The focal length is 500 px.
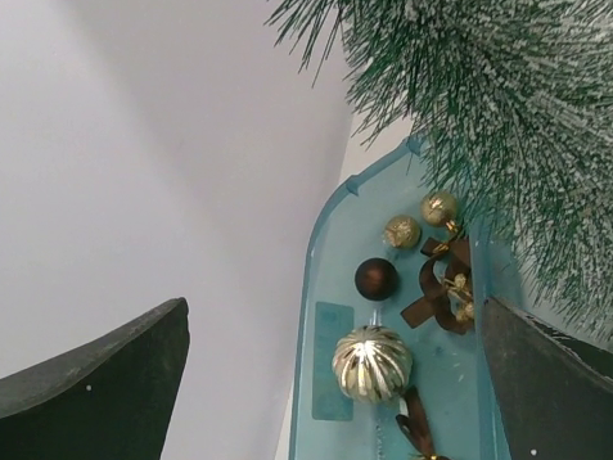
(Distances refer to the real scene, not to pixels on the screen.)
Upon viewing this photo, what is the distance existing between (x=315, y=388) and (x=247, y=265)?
236 millimetres

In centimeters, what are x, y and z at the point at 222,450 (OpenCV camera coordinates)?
(-11.0, 29.2, 66.1)

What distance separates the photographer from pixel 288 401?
703 mm

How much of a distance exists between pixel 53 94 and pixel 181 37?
17.7 cm

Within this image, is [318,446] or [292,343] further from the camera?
[292,343]

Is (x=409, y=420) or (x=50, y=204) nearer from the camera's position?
(x=409, y=420)

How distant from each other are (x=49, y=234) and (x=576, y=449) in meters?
0.604

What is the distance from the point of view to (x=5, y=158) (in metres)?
0.570

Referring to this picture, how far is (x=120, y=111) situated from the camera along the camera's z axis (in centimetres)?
63.1

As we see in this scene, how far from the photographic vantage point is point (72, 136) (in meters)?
0.604

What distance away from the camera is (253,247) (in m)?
0.702

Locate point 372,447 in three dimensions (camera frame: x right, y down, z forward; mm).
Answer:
(67, 223, 500)

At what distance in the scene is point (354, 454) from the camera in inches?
19.58

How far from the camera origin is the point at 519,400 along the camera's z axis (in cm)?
11.4

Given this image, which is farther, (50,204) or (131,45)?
(131,45)

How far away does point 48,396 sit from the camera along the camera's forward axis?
8.1 cm

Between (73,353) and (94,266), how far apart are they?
0.541 metres

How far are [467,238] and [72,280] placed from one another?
44.2 cm

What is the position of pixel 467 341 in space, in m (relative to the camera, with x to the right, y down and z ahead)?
(0.145, 0.101, 0.441)

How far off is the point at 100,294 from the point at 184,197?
0.515 ft

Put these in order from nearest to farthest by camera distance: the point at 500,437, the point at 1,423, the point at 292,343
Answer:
the point at 1,423
the point at 500,437
the point at 292,343

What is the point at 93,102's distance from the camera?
0.618m

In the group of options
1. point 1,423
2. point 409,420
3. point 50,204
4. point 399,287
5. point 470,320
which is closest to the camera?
point 1,423
